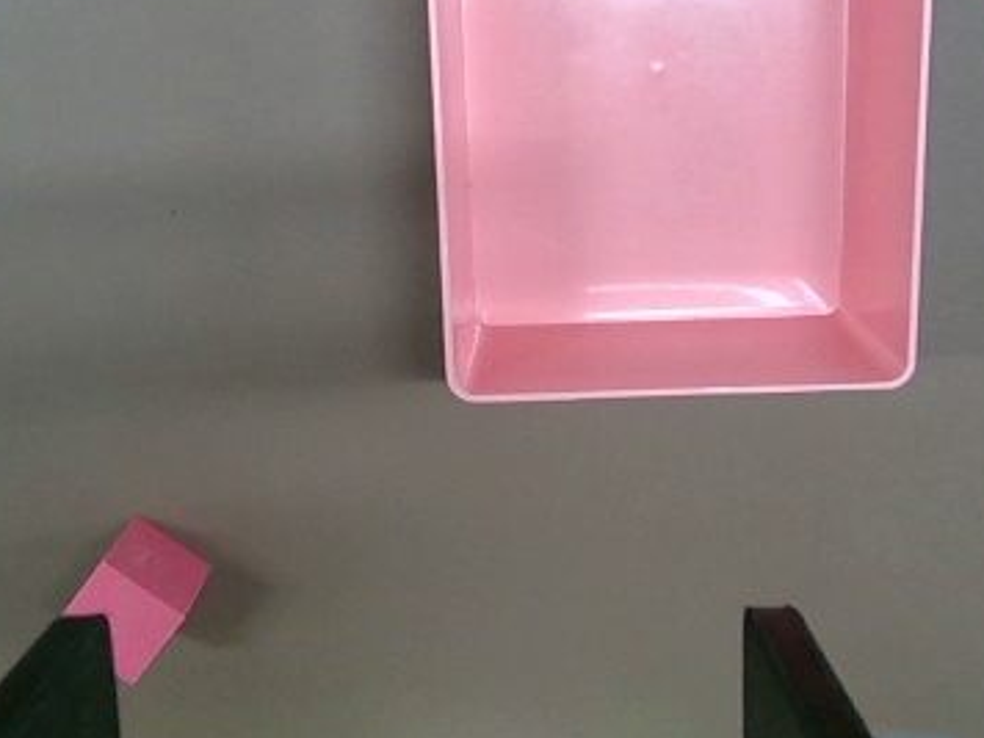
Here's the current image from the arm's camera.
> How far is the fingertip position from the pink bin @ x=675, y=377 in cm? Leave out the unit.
42.3
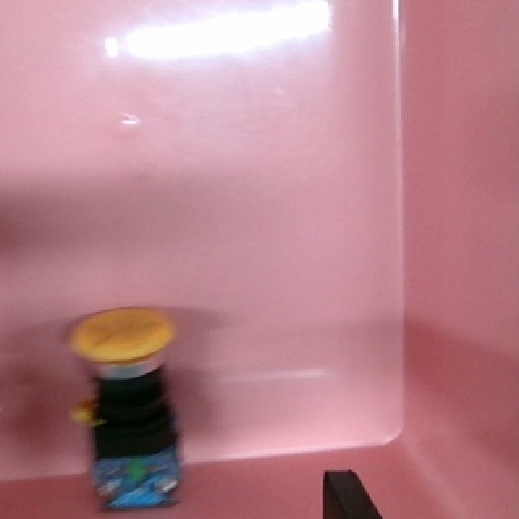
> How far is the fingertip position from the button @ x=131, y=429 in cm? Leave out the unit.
8.1
